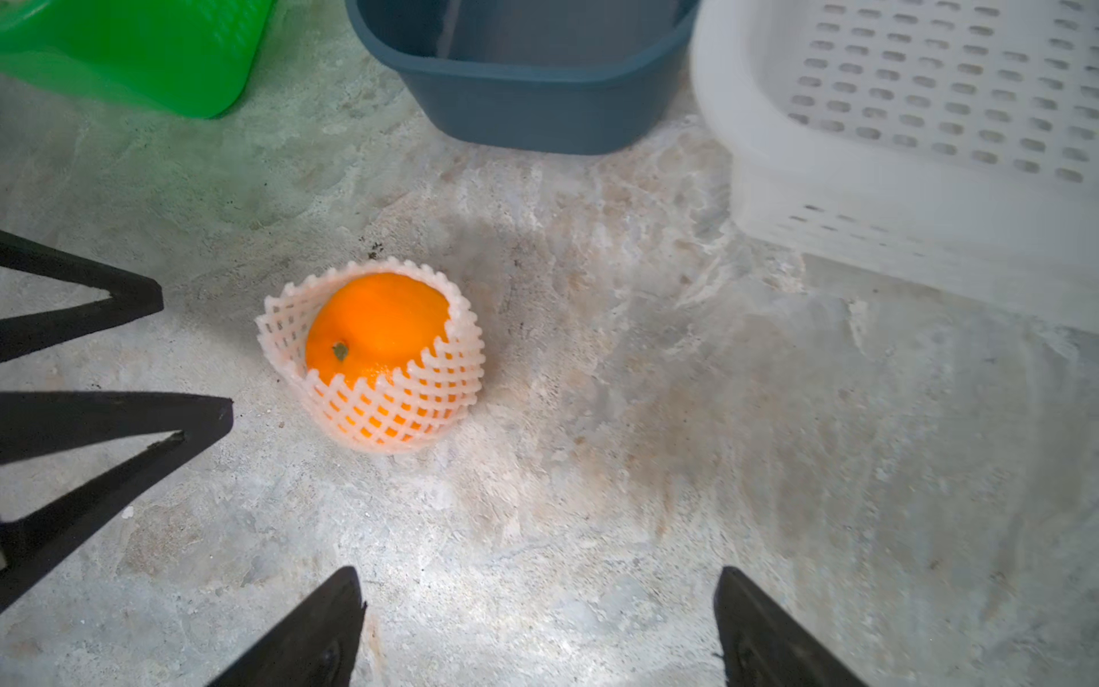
Question: how wide the orange is?
1: 0.063 metres
2: 0.030 metres
Answer: 1

Question: Give the depth of the white basket @ <391, 418> relative to the camera.
1: 0.787 metres
2: 0.359 metres
3: 0.163 metres
Answer: 3

